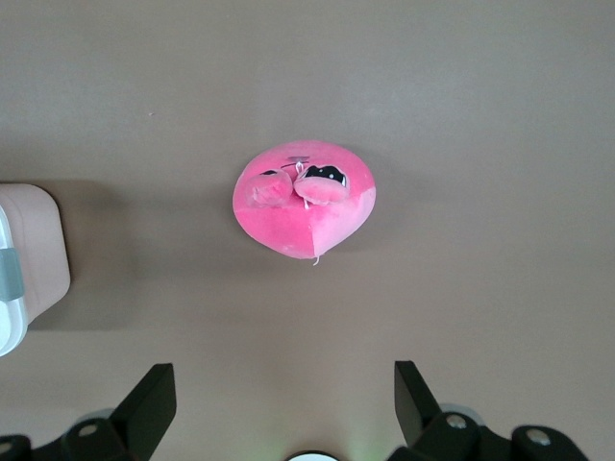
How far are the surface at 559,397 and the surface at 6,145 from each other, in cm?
The real-world distance between the surface at 559,397 and the surface at 6,145 is approximately 98.0cm.
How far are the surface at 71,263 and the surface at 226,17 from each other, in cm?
The real-world distance between the surface at 71,263 and the surface at 226,17 is approximately 45.1cm.
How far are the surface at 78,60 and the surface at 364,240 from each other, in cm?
The real-world distance between the surface at 78,60 and the surface at 364,240 is approximately 49.1cm.
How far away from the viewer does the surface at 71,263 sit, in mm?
The estimated depth of the surface at 71,263 from the camera is 602mm.
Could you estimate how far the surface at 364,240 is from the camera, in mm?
Looking through the camera, the surface at 364,240 is about 574mm away.
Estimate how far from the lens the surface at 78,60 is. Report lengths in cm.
From the viewpoint of this photo, the surface at 78,60 is 52.5cm away.
